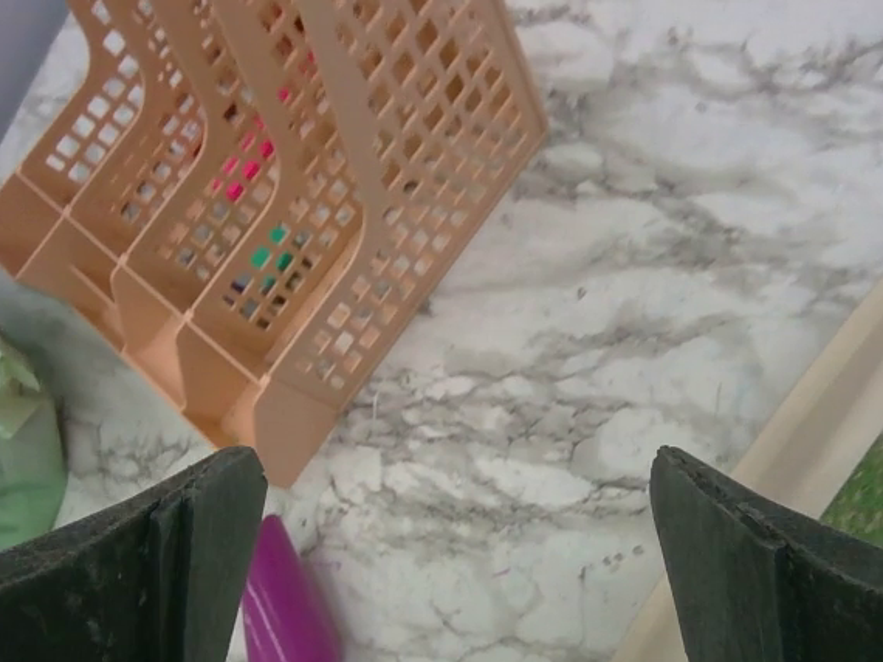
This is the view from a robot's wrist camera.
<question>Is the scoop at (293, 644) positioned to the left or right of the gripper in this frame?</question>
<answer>Left, I think.</answer>
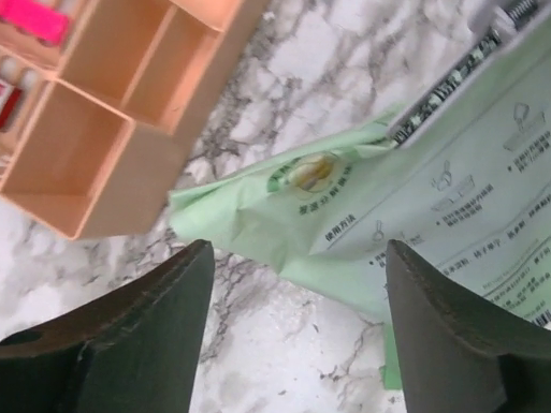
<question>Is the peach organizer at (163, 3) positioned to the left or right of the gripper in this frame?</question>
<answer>Left, I think.</answer>
